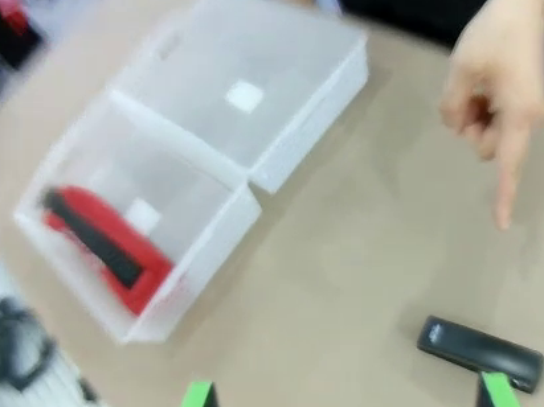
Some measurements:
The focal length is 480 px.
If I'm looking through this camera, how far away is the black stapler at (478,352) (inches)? Its depth is about 15.4 inches.
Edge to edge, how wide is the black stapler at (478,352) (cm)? Best guess: 3.4 centimetres.
